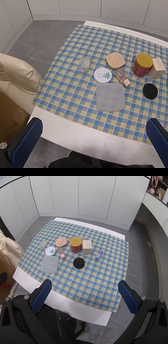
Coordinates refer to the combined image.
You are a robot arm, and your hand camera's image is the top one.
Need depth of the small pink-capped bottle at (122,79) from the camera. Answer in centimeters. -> 38.1
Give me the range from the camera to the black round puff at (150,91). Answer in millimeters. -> 370
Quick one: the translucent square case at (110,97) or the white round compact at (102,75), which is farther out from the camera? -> white round compact
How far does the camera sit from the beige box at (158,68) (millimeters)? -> 360
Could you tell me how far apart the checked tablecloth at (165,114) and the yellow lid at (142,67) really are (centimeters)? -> 16.8
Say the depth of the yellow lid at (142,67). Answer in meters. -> 0.360
